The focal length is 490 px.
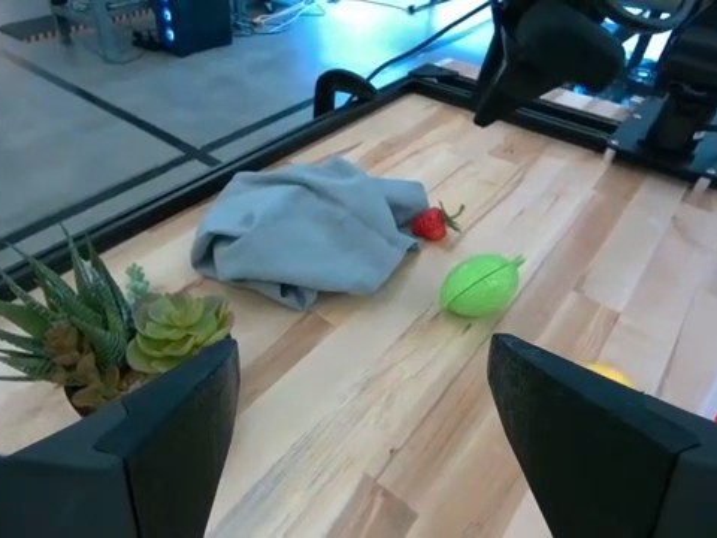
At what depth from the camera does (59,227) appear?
5.922ft

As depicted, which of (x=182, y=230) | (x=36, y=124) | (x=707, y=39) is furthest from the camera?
(x=36, y=124)

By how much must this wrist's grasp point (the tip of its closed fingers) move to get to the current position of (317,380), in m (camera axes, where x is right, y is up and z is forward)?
(-0.032, -0.063, 0.250)

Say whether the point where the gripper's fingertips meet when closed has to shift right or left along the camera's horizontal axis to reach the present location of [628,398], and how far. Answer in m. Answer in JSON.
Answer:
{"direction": "right", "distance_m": 0.040}

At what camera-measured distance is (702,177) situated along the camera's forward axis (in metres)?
0.608

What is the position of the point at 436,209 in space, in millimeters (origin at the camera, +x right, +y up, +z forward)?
(78, 60, 500)

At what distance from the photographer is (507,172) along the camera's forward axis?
0.620m

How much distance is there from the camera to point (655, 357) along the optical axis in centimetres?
40.8

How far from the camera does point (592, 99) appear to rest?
807mm

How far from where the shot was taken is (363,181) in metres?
0.459

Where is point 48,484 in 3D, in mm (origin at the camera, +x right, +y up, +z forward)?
(-29, -20, 43)

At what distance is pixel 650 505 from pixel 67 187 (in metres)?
2.394

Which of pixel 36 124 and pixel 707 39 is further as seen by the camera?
pixel 36 124

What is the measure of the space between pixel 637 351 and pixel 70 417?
436mm

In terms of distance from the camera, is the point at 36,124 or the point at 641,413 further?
the point at 36,124

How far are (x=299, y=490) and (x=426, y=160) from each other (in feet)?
1.472

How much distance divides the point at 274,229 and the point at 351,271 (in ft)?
0.242

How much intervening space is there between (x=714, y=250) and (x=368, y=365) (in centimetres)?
40.0

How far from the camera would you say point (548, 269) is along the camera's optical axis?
482 mm

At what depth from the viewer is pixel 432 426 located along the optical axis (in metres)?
0.341

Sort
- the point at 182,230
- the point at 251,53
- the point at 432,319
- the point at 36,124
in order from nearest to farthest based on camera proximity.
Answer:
1. the point at 432,319
2. the point at 182,230
3. the point at 36,124
4. the point at 251,53

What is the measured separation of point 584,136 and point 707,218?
185mm

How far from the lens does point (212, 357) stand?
0.300 ft

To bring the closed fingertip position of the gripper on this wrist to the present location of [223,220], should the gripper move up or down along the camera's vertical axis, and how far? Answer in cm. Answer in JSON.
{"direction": "up", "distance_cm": 6.3}

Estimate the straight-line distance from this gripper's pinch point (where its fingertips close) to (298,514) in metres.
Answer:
0.221

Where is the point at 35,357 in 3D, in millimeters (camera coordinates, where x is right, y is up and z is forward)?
(-176, -48, 248)

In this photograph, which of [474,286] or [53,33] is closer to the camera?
[474,286]
